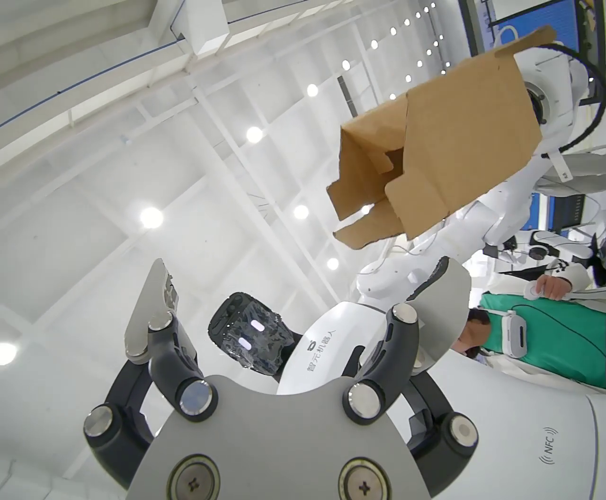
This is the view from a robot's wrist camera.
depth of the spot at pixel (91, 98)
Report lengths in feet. The depth is 10.5 ft.
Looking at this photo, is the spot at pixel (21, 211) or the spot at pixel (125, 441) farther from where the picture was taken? That would be the spot at pixel (21, 211).
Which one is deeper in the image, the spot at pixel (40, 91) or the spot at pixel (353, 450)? The spot at pixel (40, 91).
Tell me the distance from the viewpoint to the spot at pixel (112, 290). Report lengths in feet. Roughly 13.0 ft.
